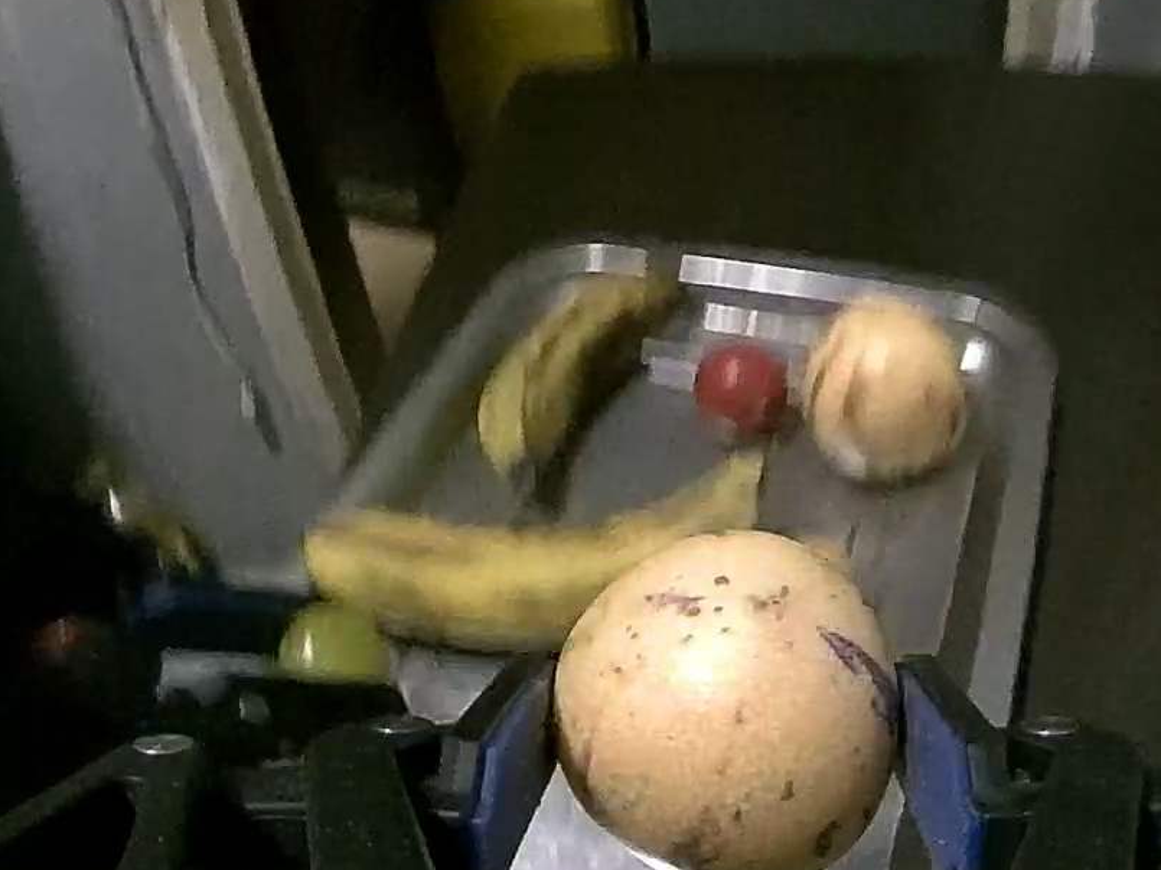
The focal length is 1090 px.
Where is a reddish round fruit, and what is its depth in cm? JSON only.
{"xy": [740, 381], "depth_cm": 33.6}
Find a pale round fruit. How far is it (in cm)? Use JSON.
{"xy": [724, 693], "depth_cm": 12.0}
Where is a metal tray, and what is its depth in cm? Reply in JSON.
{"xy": [941, 557], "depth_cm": 31.1}
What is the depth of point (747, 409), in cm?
33.6
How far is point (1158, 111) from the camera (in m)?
0.51
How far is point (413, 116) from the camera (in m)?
1.61
